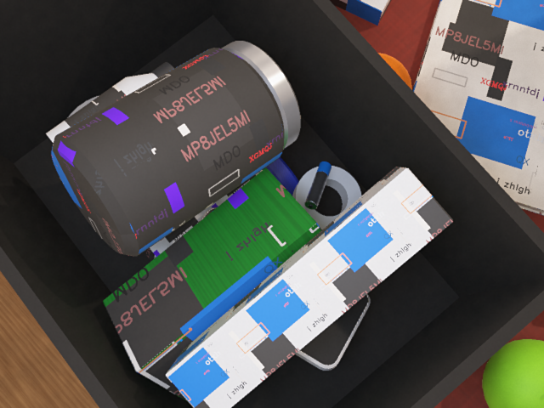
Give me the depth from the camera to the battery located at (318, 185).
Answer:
0.508 meters.
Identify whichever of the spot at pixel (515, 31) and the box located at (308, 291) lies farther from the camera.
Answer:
The spot at pixel (515, 31).
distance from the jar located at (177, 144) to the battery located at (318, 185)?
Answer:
0.173 meters.
